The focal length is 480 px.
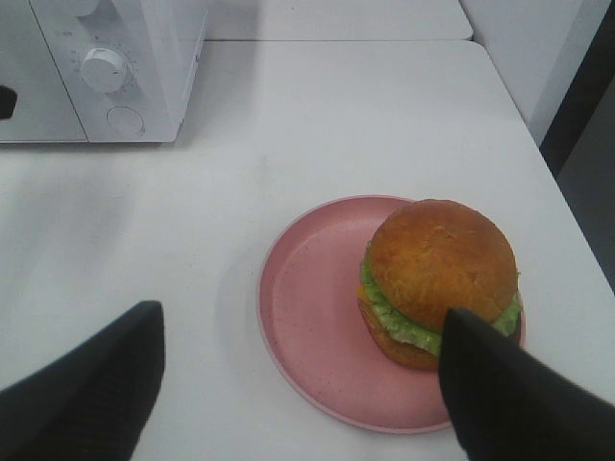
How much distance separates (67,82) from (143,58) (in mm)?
80

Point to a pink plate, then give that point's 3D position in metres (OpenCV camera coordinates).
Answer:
[307,289], at (-0.001, 0.065, 0.406)

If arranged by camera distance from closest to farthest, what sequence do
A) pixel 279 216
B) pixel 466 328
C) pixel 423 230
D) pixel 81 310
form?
1. pixel 466 328
2. pixel 423 230
3. pixel 81 310
4. pixel 279 216

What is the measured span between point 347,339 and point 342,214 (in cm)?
11.8

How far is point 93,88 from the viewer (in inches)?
17.32

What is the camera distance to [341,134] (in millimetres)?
549

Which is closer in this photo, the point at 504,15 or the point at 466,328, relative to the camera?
the point at 466,328

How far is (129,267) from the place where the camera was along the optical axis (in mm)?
425

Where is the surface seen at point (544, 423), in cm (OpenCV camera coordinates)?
(4.0, 3.6, 8.3)

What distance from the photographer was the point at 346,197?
1.457 feet

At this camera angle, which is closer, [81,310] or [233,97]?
[81,310]

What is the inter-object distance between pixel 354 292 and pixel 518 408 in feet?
1.035

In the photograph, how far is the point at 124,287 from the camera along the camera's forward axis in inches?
16.18

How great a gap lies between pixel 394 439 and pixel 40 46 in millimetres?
430

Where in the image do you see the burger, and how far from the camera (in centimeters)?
[442, 264], 31.3 centimeters

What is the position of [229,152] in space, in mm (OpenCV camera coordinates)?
(-87, -67, 527)

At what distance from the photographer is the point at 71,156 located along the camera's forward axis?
0.521 meters

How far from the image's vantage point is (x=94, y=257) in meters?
0.432

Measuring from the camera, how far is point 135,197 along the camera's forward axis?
481 millimetres
